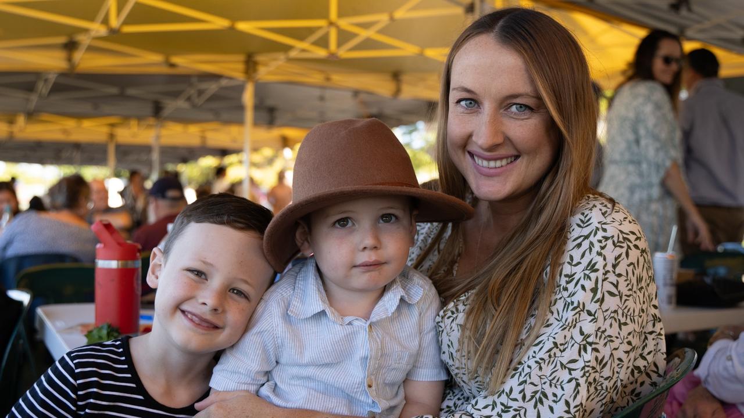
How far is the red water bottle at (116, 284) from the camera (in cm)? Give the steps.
Edges: (115, 228), (119, 332)
True size ≈ 31.6 cm
Size in pixels = √((119 − 115)² + (332 − 228)²) = 104 px
Focal length ≈ 670 px
Depth = focal length × true size ÷ size in pixels = 670 × 31.6 ÷ 104 = 203.6 cm
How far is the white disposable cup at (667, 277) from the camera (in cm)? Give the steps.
Edges: (665, 252), (665, 309)
True size ≈ 23.3 cm
Size in pixels = 309 − 252 = 57 px
Depth = focal length × true size ÷ size in pixels = 670 × 23.3 ÷ 57 = 273.9 cm
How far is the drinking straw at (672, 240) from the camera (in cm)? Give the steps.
Edges: (676, 224), (670, 253)
True size ≈ 12.8 cm
Size in pixels = √((676 − 670)² + (253 − 224)²) = 30 px
Depth = focal length × true size ÷ size in pixels = 670 × 12.8 ÷ 30 = 285.9 cm
